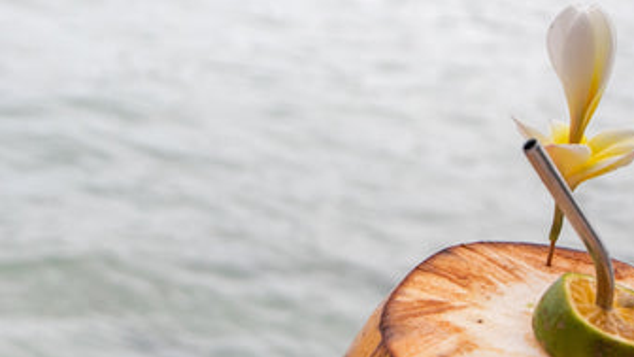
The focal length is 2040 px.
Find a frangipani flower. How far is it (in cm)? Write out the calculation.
Location: (583, 99)
Opposite edges: (550, 259), (583, 6)
Size in pixels = √((583 - 550)² + (259 - 6)²) = 255 px
True size ≈ 8.7 cm
Distance = focal length × true size / size in pixels = 2040 × 8.7 / 255 = 69.6 cm
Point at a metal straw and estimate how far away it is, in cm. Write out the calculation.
Location: (574, 218)
Opposite edges: (531, 138), (612, 306)
Size in pixels = √((612 - 531)² + (306 - 138)²) = 187 px
True size ≈ 6.1 cm
Distance = focal length × true size / size in pixels = 2040 × 6.1 / 187 = 66.5 cm
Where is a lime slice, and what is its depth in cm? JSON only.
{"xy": [604, 331], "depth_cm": 66.7}
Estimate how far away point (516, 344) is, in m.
0.69
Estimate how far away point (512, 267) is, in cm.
72.9
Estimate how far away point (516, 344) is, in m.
0.69
